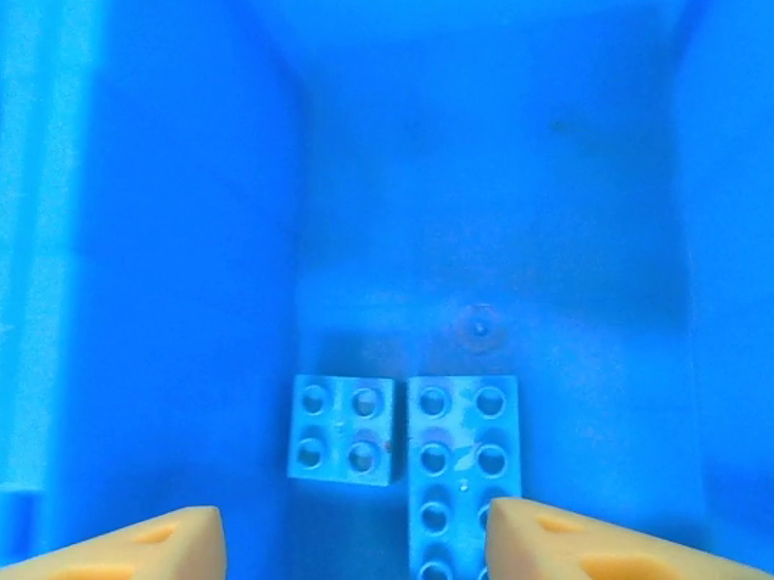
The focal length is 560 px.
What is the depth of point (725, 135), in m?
0.143
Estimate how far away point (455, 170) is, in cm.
19.5
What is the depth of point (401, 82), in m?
0.204
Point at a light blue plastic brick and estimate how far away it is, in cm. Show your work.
Pixel: (463, 434)
Endpoints: (409, 490), (520, 490)
Size in pixels = 520 - 409 = 111 px
Real size ≈ 3.1 cm
Depth = focal length × real size / size in pixels = 560 × 3.1 / 111 = 15.6 cm
